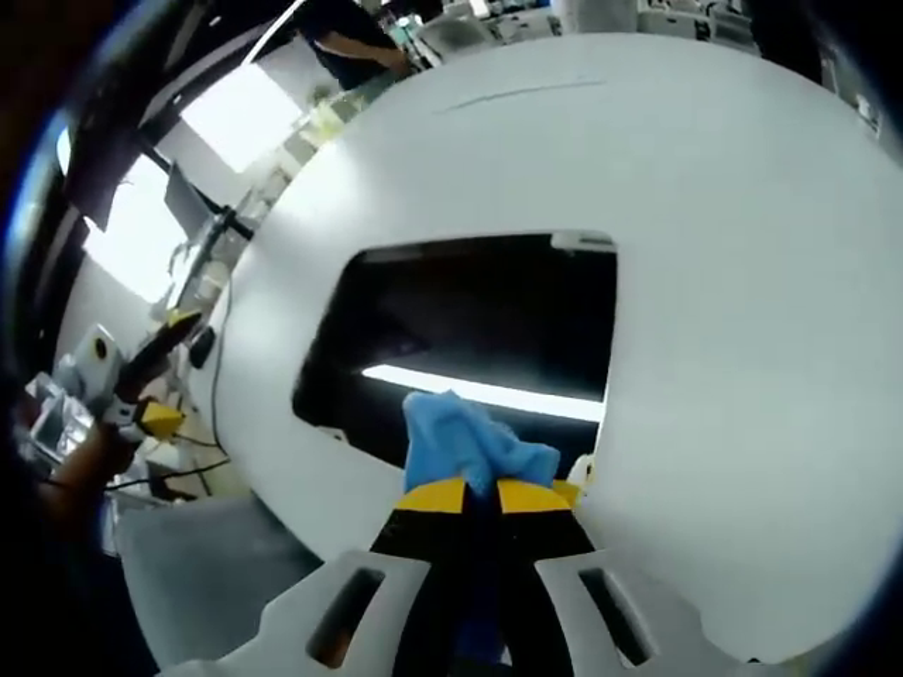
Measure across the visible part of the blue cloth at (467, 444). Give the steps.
Real size ≈ 5.9 cm
Endpoints: (409, 444), (545, 444)
Size in pixels = 545 - 409 = 136 px
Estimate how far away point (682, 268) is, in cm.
13.5
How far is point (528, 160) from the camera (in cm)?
22.7
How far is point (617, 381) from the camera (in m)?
0.130
